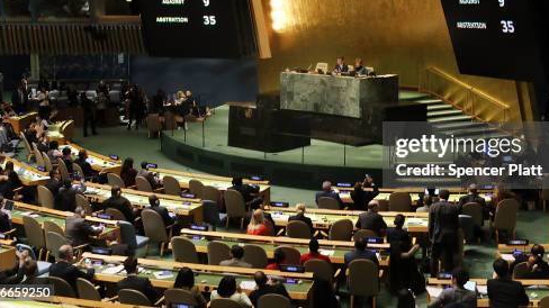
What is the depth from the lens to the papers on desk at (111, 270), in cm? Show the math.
Opposite edges: (99, 272), (124, 272)
Physical size parallel to the image plane ~ 29.5 cm
Size in the image = 124 - 99 = 25 px
Focal length ~ 950 px
Distance from the camera = focal length * physical size / size in the image = 950 * 29.5 / 25 = 1121.0 cm
